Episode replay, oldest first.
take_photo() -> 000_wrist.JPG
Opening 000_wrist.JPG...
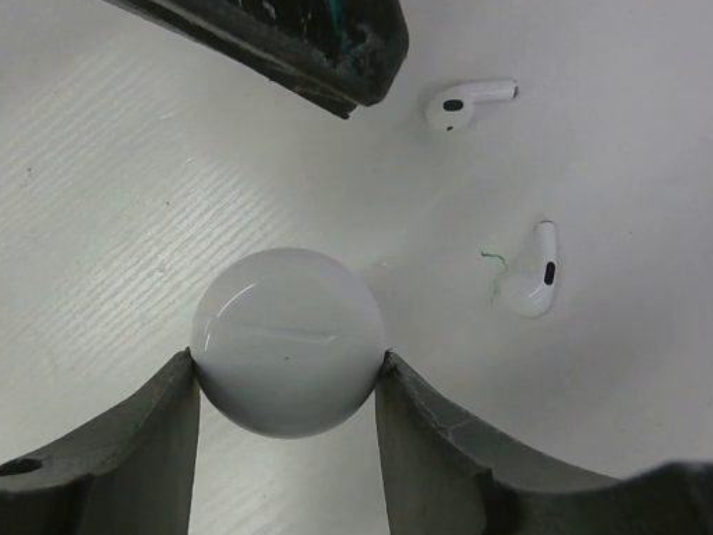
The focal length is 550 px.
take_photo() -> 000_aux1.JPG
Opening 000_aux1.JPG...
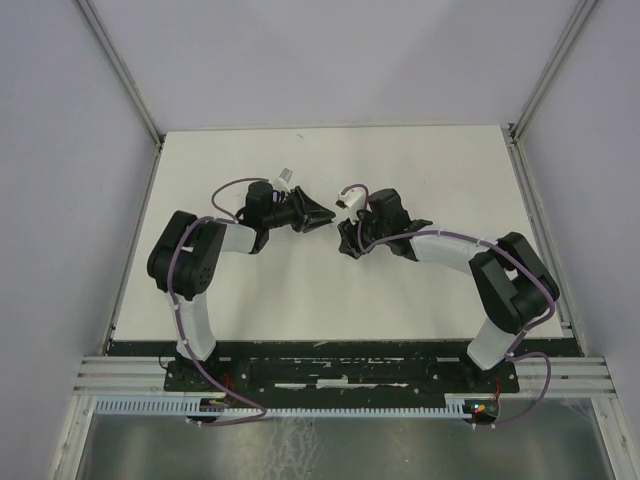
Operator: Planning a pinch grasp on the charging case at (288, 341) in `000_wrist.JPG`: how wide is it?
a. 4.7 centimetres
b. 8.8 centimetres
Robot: a
